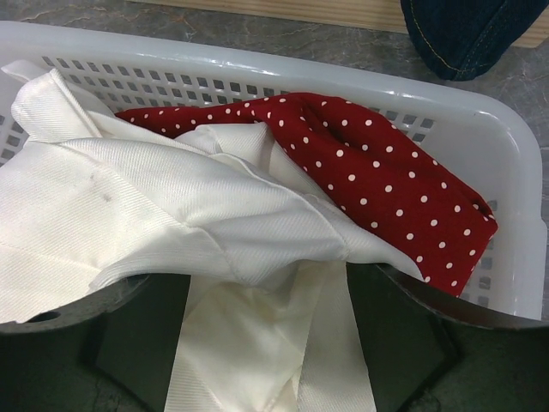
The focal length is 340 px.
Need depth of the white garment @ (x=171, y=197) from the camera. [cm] roughly 12.2 centimetres
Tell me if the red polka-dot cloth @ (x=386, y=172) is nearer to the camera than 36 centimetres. yep
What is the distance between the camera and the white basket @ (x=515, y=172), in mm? roughly 167 millimetres
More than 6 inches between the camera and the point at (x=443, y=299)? nope
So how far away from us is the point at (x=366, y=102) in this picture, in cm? roughly 18.5 centimetres
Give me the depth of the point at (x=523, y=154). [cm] roughly 16.6 centimetres
